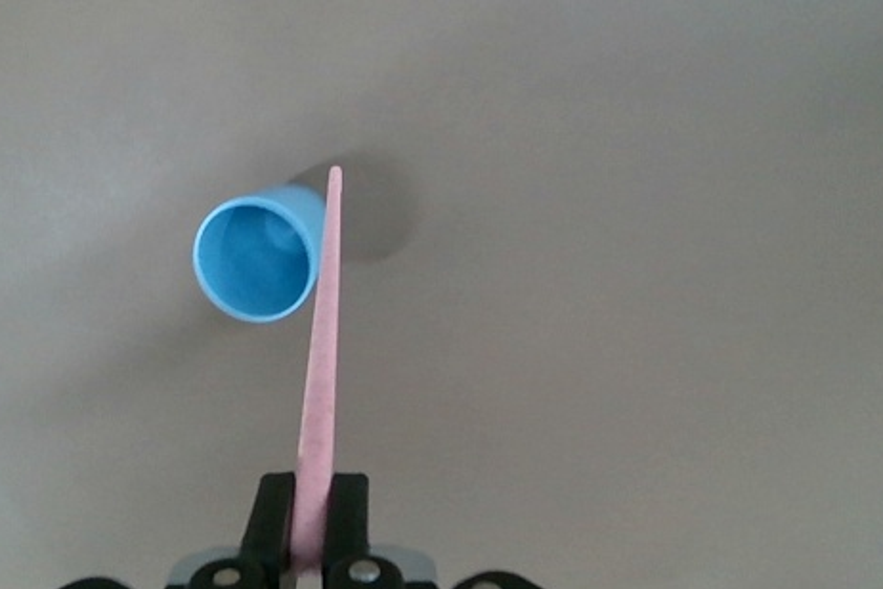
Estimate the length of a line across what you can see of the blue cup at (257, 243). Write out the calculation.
True span ≈ 8.5 cm
Opposite edges: (251, 320), (262, 190)
Apparent span = √((262 - 251)² + (320 - 190)²) = 130 px
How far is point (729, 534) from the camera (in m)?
0.568
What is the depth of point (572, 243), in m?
0.525
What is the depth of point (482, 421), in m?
0.578
